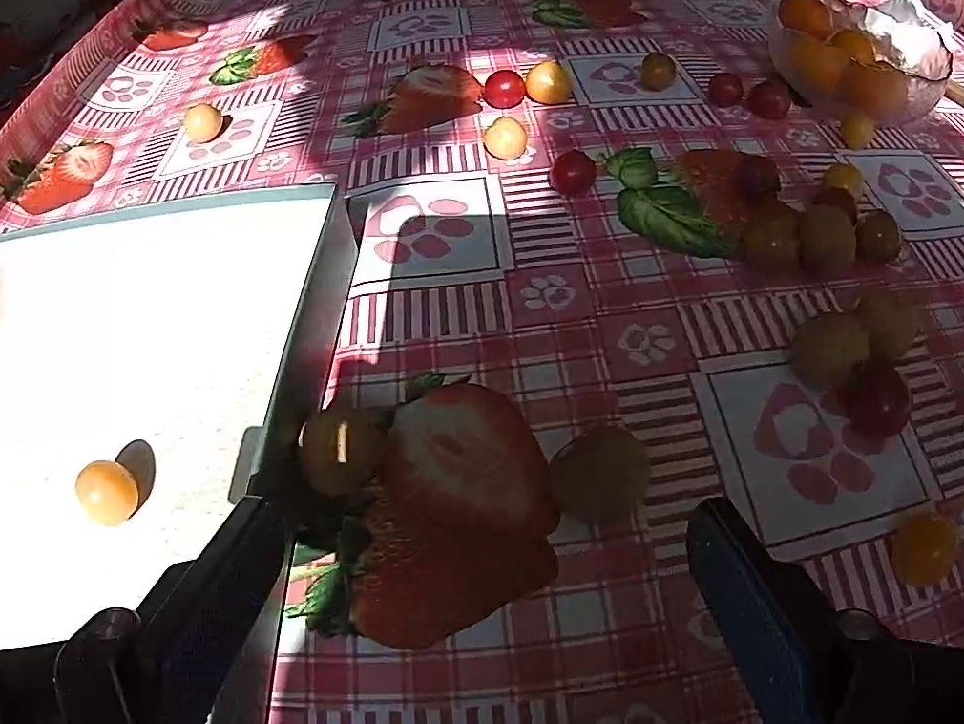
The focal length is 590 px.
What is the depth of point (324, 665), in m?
0.137
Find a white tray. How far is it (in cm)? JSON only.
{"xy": [94, 334], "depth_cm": 21.8}
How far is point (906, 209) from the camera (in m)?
0.228
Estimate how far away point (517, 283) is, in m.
0.218
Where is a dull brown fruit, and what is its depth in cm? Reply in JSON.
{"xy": [825, 226], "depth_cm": 19.3}
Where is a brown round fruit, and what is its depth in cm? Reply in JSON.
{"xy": [602, 473], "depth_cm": 15.2}
